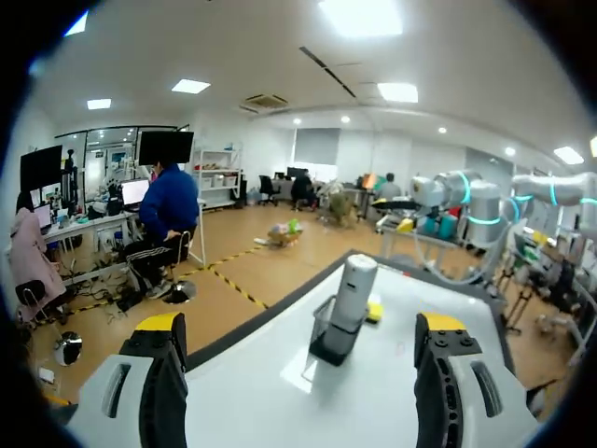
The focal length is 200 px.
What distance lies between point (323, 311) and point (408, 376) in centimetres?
21.7

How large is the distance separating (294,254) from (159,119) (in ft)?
16.849

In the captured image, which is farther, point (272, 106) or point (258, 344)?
point (272, 106)

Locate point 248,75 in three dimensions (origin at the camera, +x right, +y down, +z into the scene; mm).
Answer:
(-861, -2455, 2304)

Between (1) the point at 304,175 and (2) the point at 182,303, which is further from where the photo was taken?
(1) the point at 304,175

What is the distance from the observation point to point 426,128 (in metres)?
3.357

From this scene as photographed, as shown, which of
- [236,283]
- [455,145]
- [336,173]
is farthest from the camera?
[336,173]

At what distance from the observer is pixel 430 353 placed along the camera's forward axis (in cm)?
5.5

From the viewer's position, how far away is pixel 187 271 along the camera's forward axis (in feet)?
6.037

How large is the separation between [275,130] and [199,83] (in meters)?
3.149

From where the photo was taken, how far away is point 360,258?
28.0 centimetres

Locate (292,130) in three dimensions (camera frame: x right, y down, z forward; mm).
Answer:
(-344, -3188, 5668)

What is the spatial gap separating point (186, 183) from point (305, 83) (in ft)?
8.819

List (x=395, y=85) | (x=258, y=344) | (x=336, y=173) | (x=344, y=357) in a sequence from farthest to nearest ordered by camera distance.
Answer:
(x=336, y=173)
(x=395, y=85)
(x=258, y=344)
(x=344, y=357)

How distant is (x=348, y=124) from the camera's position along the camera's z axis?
14.840 feet

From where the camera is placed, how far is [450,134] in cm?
315.4

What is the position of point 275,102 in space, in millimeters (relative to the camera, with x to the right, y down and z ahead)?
(-601, -2802, 3610)

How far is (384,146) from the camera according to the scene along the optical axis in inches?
174.23

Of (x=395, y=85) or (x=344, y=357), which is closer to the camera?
(x=344, y=357)

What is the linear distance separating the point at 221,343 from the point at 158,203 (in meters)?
1.113

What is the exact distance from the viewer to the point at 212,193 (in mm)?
4432

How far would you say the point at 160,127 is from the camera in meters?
3.781

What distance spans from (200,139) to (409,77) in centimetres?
446.0
